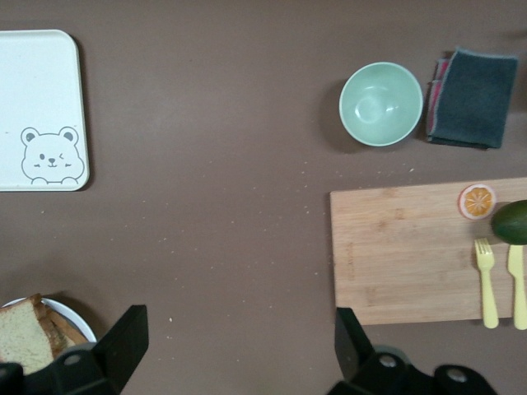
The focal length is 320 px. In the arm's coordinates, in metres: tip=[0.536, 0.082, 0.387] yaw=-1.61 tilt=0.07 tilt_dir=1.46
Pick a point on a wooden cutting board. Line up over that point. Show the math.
Wooden cutting board: at (405, 255)
Where the gripper would land: (273, 208)
Offset right in the image ≈ 0.222 m
Offset up in the image ≈ -0.079 m
Image right, in the arm's axes = (cos(yaw), sin(yaw)) = (cos(-1.61), sin(-1.61)) = (-0.039, -0.999)
Image up, in the arm's axes = (-sin(yaw), cos(yaw)) = (0.999, -0.039)
Move = offset right * image right + offset up * image up = 0.222 * (-0.039, -0.999) + (-0.079) * (0.999, -0.039) = (-0.088, -0.219) m
Target = tip + move = (0.536, 0.082) + (-0.088, -0.219) = (0.448, -0.137) m
Distance to move = sqrt((-0.088)^2 + (-0.219)^2) = 0.236 m
Lined up before moving (within 0.02 m)? 0.236 >= 0.02, so no
